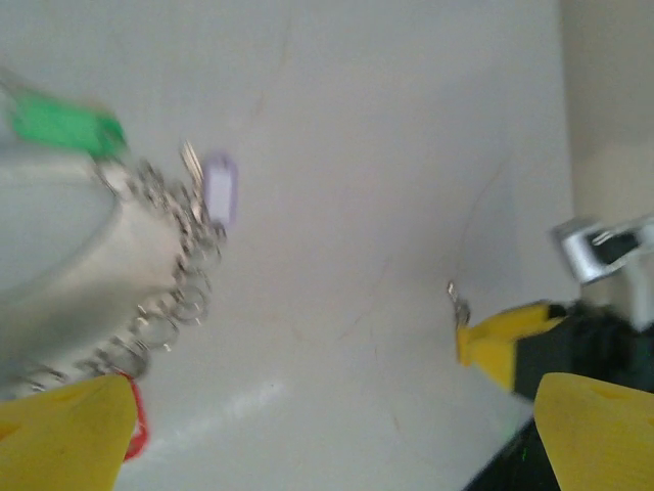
Input: Measured side to side, is the lilac-tagged key larger than 1 centimetre? Yes or no?
Output: yes
